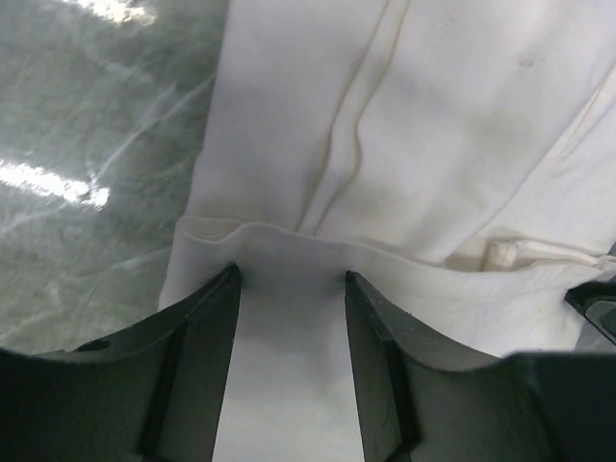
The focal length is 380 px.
Determine whether the surface at (596, 145) is located at a distance greater than 10 centimetres from the camera. Write 1 for yes and 0 for no.
=> 1
Can you measure the surface at (474, 109) to the surface at (399, 430)? Reply in plain English.
=> The distance separating the surface at (474, 109) and the surface at (399, 430) is roughly 13 centimetres.
what depth is the surface at (376, 439) at
Reply in plain English.
=> The surface at (376, 439) sits 8 centimetres from the camera.
From where this photo was taken, how far away is the surface at (379, 143)? Reply in plain English.
=> From the viewpoint of this photo, the surface at (379, 143) is 15 centimetres away.
The surface at (474, 109) — depth? Reply in plain English.
=> The distance from the camera to the surface at (474, 109) comes out to 15 centimetres.
Which is closer to where the photo was taken from, the surface at (399, 430) or the surface at (341, 51)? Reply in plain English.
=> In this photo, of the surface at (399, 430) and the surface at (341, 51), the one closer to the camera is the surface at (399, 430).
In this picture, how far from the camera is the surface at (355, 152)? Reply in plain English.
=> The depth of the surface at (355, 152) is 15 centimetres.
